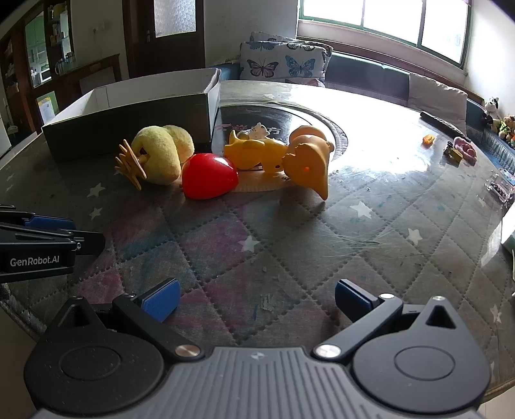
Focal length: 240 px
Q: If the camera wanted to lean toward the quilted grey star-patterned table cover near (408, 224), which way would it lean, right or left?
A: Right.
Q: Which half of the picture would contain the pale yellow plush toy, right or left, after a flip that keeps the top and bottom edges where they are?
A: Right.
